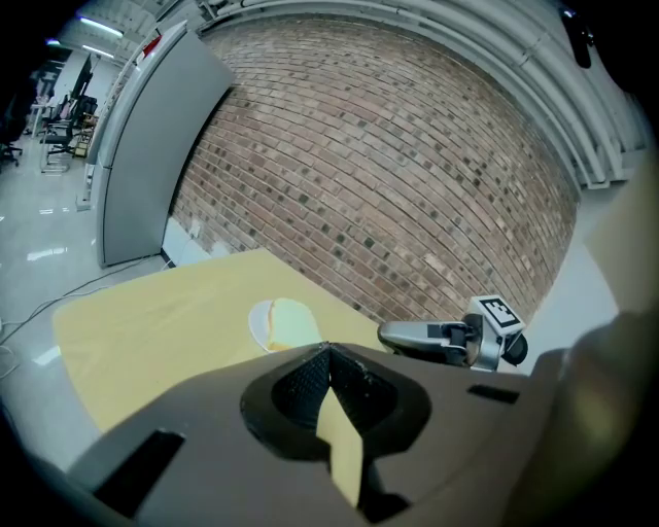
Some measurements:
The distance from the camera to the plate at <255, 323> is 0.276m.
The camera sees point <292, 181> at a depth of 0.729m.
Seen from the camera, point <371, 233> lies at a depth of 0.716m.
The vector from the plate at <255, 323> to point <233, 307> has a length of 0.062m.
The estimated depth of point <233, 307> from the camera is 0.284m.
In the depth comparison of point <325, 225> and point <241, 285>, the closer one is point <241, 285>.
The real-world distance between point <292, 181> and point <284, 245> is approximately 0.336m.
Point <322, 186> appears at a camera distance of 0.709m.
